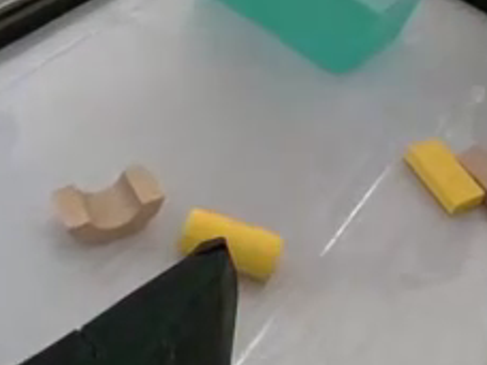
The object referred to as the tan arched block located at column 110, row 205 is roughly six centimetres long.
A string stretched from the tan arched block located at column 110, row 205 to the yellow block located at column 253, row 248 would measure nine centimetres.
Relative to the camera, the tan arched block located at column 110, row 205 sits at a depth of forty-three centimetres.
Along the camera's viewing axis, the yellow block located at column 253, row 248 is forty-two centimetres out.
